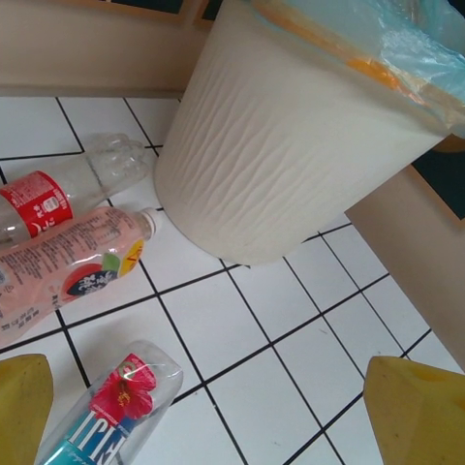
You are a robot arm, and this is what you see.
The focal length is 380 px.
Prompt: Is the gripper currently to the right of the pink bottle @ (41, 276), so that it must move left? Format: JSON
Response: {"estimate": true}

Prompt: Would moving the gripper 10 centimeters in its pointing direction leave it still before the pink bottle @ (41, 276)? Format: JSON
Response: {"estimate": true}

